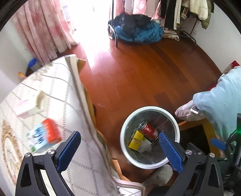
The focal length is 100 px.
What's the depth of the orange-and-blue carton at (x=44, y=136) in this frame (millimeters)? 136 millimeters
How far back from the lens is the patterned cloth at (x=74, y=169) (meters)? 0.14 meters
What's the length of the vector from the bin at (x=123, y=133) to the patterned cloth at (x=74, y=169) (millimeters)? 220 millimeters
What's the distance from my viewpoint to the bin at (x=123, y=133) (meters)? 0.33 meters
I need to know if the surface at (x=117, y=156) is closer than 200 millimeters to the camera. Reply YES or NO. NO
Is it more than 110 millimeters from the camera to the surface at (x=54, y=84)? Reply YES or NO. YES
